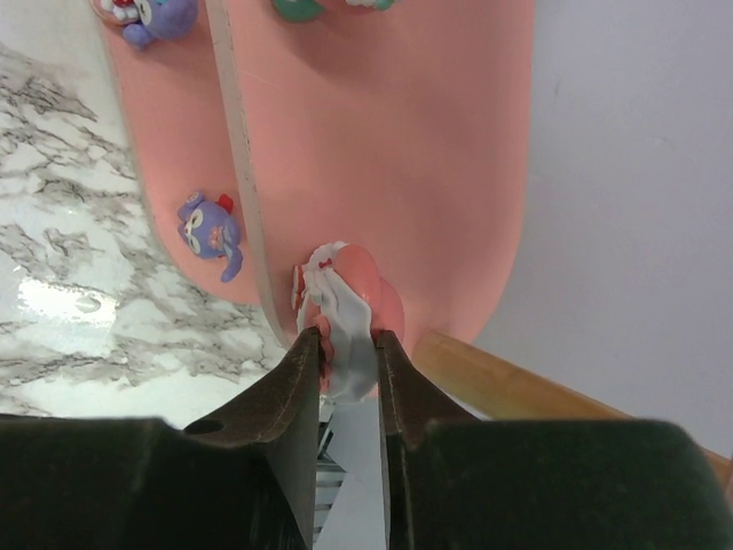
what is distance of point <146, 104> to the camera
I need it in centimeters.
Around 28.3 cm.
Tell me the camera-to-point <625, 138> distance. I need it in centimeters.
Depth: 41.8 cm.
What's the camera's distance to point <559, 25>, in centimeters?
I'd say 51.1 cm.
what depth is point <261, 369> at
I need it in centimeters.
42.7 cm.
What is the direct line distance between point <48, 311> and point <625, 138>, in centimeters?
I get 49.8 cm.
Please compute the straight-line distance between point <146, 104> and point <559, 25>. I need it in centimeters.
Somewhere around 46.2 cm.
